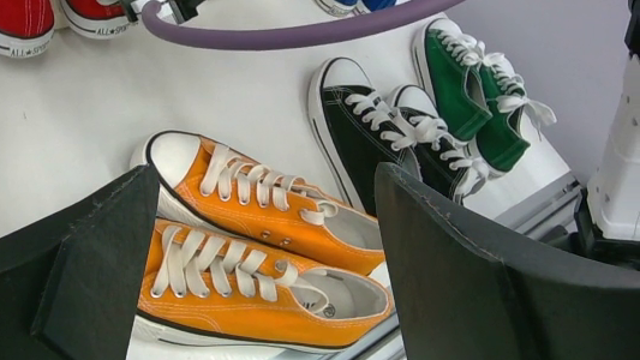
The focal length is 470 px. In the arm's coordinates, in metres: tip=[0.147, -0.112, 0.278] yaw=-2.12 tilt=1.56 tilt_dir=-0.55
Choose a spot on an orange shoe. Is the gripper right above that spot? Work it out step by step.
Orange shoe: at (214, 289)
Going straight down, the gripper lands at: (114, 356)
Offset right in the image ≈ 0.054 m
Offset up in the image ≈ 0.040 m
Image right, in the arm's axes = (cos(yaw), sin(yaw)) = (cos(-2.12), sin(-2.12)) = (-0.522, -0.853)
Image up, in the arm's axes = (-sin(yaw), cos(yaw)) = (0.853, -0.522)
Move = offset right * image right + offset up * image up = 0.054 * (-0.522, -0.853) + 0.040 * (0.853, -0.522) = (0.006, -0.067) m
New position = tip + move = (0.147, -0.112) + (0.006, -0.067) = (0.153, -0.179) m
Distance to move = sqrt(0.006^2 + (-0.067)^2) = 0.067 m
Lined up (within 0.02 m)? 0.067 >= 0.02, so no
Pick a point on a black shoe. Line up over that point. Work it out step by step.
Black shoe: at (350, 118)
Going straight down, the gripper lands at: (114, 356)
Offset right in the image ≈ 0.200 m
Offset up in the image ≈ 0.259 m
Image right, in the arm's axes = (cos(yaw), sin(yaw)) = (cos(-2.12), sin(-2.12)) = (-0.522, -0.853)
Image up, in the arm's axes = (-sin(yaw), cos(yaw)) = (0.853, -0.522)
Move = offset right * image right + offset up * image up = 0.200 * (-0.522, -0.853) + 0.259 * (0.853, -0.522) = (0.117, -0.306) m
New position = tip + move = (0.147, -0.112) + (0.117, -0.306) = (0.264, -0.418) m
Distance to move = sqrt(0.117^2 + (-0.306)^2) = 0.328 m
Lined up already (within 0.02 m)? 0.328 >= 0.02, so no
